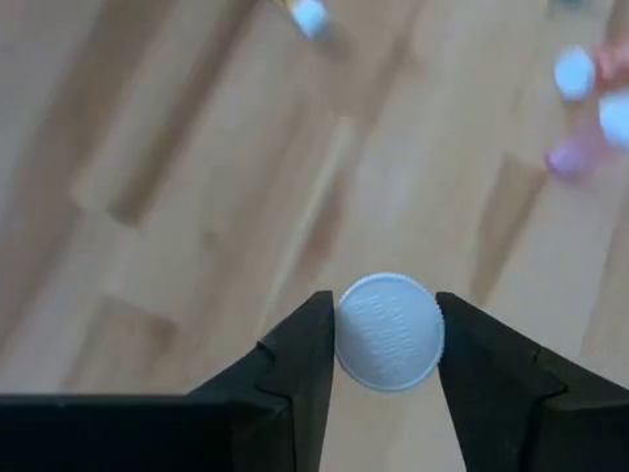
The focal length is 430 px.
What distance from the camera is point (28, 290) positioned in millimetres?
246

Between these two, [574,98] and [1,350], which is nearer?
[1,350]

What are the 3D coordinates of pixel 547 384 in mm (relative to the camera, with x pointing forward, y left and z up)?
(58, -34, -22)

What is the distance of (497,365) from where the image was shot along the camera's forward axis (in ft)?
0.218

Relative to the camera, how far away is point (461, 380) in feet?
0.270

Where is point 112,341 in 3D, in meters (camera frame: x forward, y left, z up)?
(0.241, 0.110, -0.058)

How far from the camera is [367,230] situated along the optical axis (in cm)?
25.2

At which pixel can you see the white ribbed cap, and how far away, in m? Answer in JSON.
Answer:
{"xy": [388, 332], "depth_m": 0.094}

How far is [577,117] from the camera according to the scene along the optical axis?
265 millimetres

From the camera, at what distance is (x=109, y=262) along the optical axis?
0.815 feet

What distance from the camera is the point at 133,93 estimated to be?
266mm

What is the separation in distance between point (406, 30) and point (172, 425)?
29.3 cm

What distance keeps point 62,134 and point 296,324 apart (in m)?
0.240

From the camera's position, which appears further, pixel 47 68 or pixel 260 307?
pixel 47 68

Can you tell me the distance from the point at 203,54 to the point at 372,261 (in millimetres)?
166

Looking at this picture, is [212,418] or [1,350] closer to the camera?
[212,418]

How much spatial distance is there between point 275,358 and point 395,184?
202 mm

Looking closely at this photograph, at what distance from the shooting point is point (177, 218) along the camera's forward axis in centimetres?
25.3
